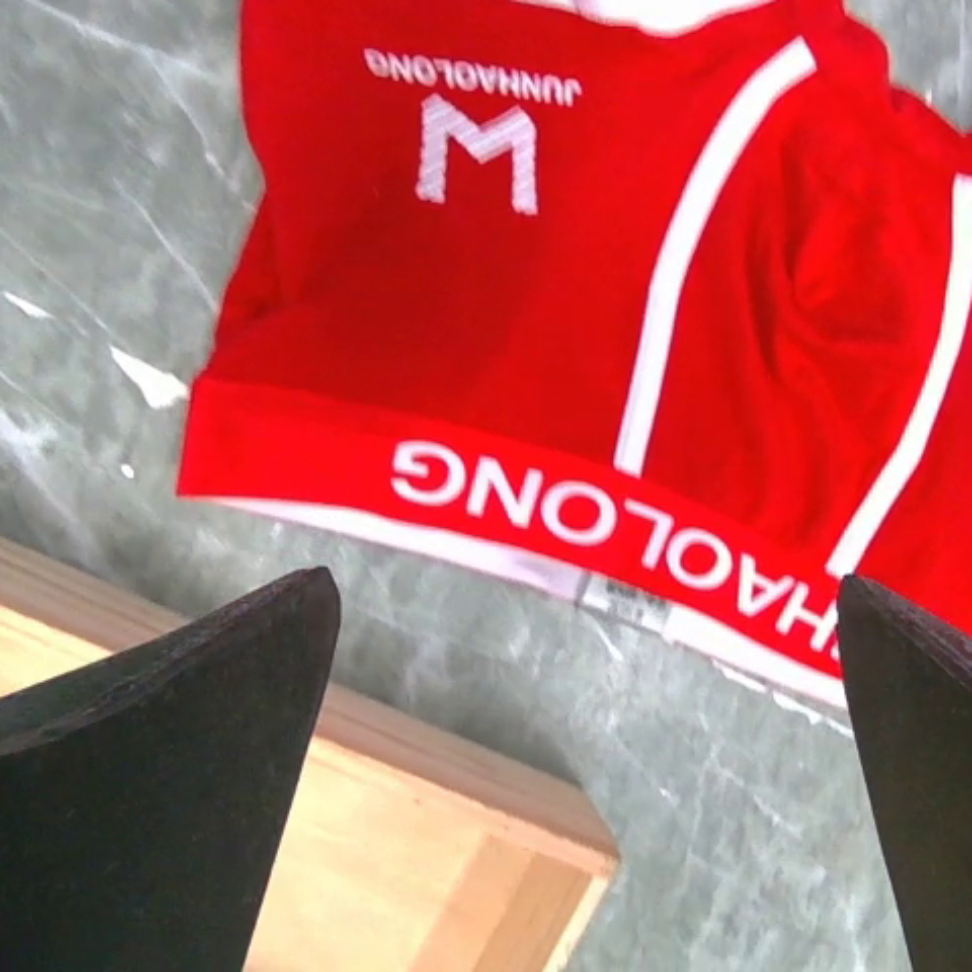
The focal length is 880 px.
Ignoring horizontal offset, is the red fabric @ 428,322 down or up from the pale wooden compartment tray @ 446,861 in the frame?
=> up
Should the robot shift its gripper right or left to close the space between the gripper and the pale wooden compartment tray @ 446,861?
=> left
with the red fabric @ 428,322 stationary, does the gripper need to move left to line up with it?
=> yes
